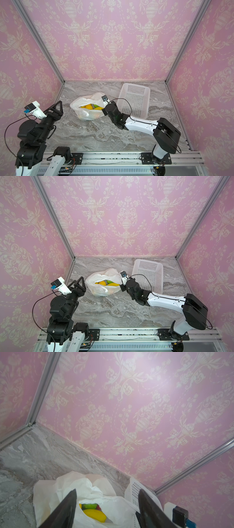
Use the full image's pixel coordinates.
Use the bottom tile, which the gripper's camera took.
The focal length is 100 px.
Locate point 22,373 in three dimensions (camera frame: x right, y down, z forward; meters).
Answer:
(-0.366, -0.241, 0.344)

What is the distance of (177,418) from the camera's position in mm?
693

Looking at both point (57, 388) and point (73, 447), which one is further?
point (73, 447)

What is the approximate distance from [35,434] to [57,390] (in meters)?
0.27

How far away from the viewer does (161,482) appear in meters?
0.99

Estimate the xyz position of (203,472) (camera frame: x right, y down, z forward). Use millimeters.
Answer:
(677, 240, 861)

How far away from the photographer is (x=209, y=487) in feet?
2.59

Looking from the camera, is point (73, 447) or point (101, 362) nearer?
point (101, 362)

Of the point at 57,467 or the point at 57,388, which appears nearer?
the point at 57,467

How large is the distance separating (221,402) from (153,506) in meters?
0.90

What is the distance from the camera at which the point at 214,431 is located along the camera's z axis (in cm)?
77.0

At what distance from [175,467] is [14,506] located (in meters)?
1.03

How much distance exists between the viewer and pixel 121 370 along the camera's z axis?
52.9 cm

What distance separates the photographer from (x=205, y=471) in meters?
0.86

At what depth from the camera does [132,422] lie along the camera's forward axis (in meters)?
0.67

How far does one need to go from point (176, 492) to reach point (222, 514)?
0.919 ft

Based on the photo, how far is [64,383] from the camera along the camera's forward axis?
52.1 cm

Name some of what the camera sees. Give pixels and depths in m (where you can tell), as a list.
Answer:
- fruit [94, 515]: 0.358 m
- bag [44, 493]
